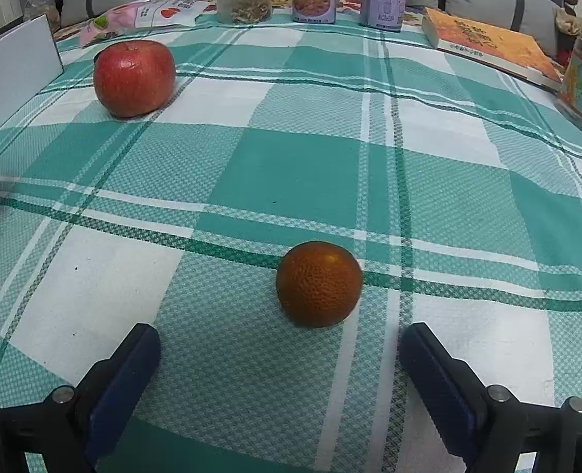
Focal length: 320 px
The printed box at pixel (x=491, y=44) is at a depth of thirty-two centimetres.
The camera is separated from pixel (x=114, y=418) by seven centimetres.
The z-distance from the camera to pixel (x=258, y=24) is thirty-seven centimetres.
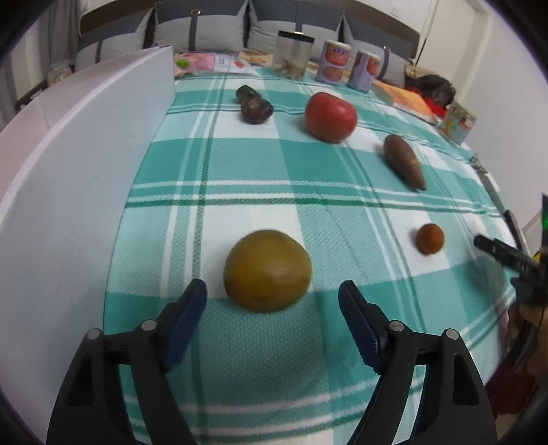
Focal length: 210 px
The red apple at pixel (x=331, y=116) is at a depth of twenty-one centimetres.
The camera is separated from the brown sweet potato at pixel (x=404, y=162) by twenty-two centimetres.
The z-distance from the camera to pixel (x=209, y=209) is sixteen centimetres.
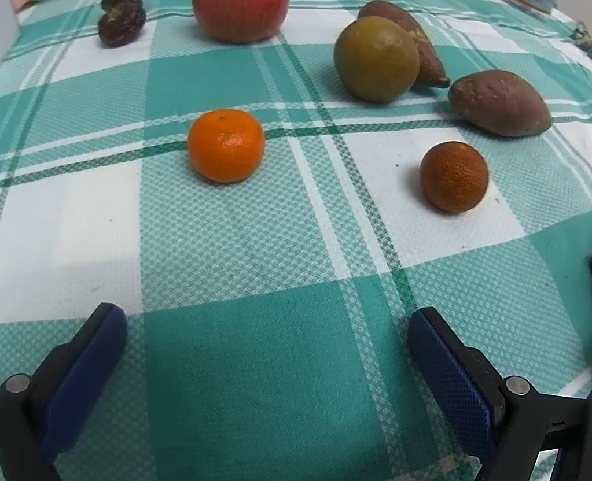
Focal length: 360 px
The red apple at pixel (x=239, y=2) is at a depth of eighteen centimetres.
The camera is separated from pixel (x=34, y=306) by eleven centimetres.
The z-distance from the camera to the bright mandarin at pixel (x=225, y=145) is thirteen centimetres.
